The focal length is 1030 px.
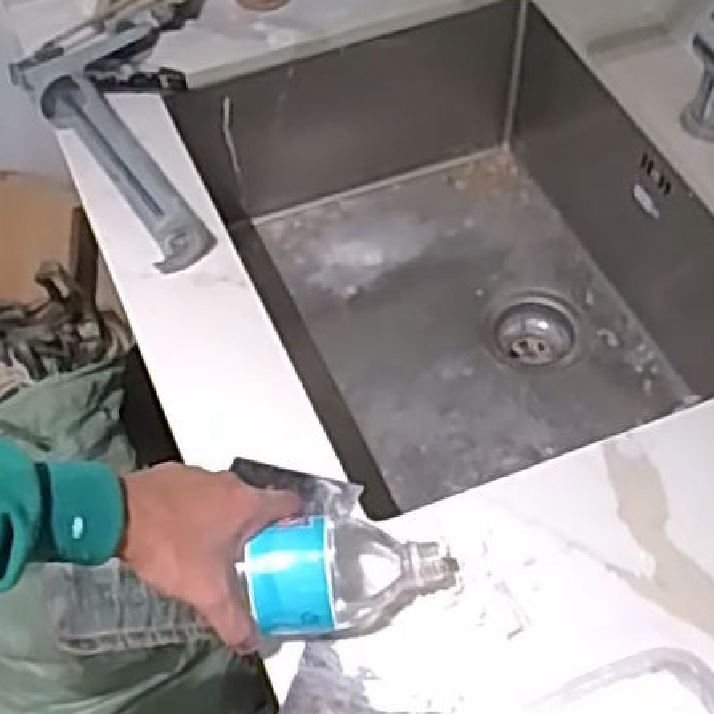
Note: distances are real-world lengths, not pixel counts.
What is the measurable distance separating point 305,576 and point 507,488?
0.18m

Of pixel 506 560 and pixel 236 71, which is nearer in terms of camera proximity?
pixel 506 560

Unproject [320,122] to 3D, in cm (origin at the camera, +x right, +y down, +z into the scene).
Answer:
(-4.6, -28.3, 132.6)

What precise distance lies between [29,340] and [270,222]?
0.31 meters

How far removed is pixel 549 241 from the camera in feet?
3.96

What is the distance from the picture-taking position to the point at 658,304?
3.659 ft

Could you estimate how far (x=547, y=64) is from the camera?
1210mm

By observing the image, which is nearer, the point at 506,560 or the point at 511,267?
the point at 506,560

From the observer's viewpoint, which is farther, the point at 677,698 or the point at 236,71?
the point at 236,71

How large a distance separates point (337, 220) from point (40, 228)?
1.225 feet

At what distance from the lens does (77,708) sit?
134.7cm

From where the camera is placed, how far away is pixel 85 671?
123.7cm

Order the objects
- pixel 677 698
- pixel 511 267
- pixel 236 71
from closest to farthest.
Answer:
pixel 677 698 → pixel 236 71 → pixel 511 267

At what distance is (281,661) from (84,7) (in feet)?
2.53

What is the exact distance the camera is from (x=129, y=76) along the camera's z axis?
1.02 m

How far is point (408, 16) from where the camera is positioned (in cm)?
112.2

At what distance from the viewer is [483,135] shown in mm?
1287

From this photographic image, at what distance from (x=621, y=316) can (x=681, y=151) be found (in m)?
0.20

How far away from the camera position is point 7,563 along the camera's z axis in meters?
0.54

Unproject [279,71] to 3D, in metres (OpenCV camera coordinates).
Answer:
(-0.079, -0.283, 1.089)

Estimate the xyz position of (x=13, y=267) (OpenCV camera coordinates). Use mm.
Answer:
(-430, -106, 1311)

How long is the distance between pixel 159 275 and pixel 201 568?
1.143 feet

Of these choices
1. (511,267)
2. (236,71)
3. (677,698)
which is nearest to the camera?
(677,698)
